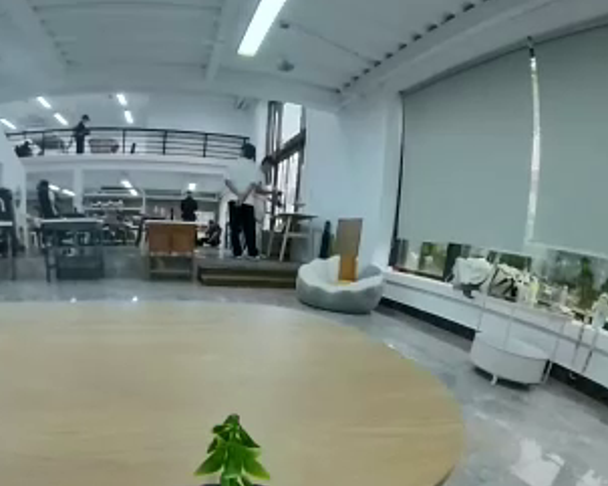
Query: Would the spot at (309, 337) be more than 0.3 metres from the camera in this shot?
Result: yes
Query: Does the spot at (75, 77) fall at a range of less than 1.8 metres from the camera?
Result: no
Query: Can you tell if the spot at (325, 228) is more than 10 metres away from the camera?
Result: no
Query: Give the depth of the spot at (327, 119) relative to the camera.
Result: about 4.97 metres
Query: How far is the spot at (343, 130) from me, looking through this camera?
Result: about 4.61 metres
